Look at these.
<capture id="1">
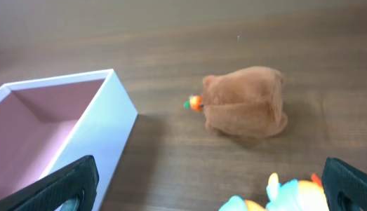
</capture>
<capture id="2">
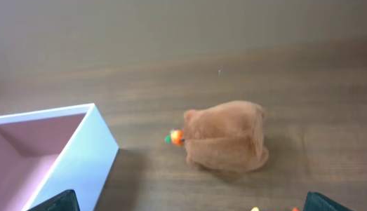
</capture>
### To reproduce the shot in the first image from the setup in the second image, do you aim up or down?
down

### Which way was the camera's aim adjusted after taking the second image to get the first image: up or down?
down

